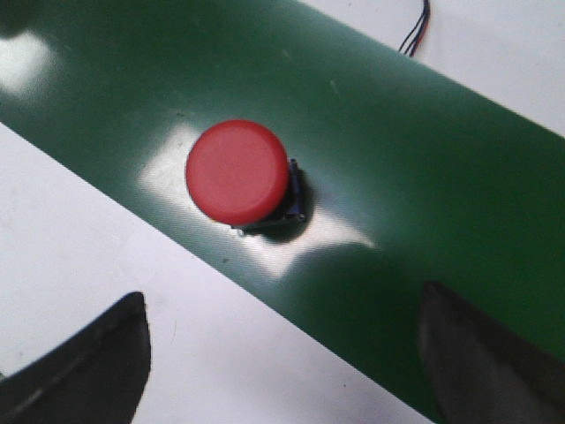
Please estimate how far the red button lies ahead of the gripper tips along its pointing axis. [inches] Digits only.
1.7

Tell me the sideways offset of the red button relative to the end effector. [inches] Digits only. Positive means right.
-0.6

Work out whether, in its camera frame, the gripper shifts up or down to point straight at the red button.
up

